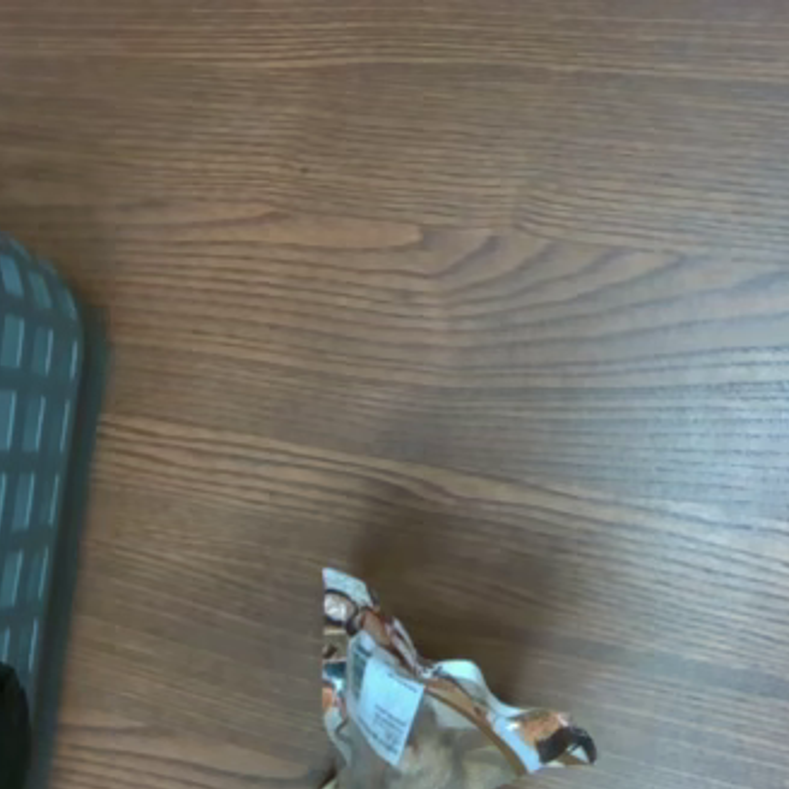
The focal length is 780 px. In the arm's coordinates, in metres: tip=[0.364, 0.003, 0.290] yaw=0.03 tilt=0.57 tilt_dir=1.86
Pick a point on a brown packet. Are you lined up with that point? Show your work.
Brown packet: at (426, 696)
Going straight down, the gripper lands at: (523, 557)
Error right in the picture ~ -0.032 m
Error up in the picture ~ -0.047 m
Picture right, in the arm's axes = (cos(yaw), sin(yaw)) = (cos(0.03), sin(0.03)) = (1.000, 0.030)
Picture up, in the arm's axes = (-sin(yaw), cos(yaw)) = (-0.030, 1.000)
Move = error right * picture right + error up * picture up = -0.032 * (1.000, 0.030) + (-0.047) * (-0.030, 1.000) = (-0.031, -0.048) m
New position = tip + move = (0.364, 0.003) + (-0.031, -0.048) = (0.333, -0.045) m
Length of the move = sqrt((-0.031)**2 + (-0.048)**2) = 0.057 m
Lined up (within 0.02 m)? 0.057 >= 0.02, so no
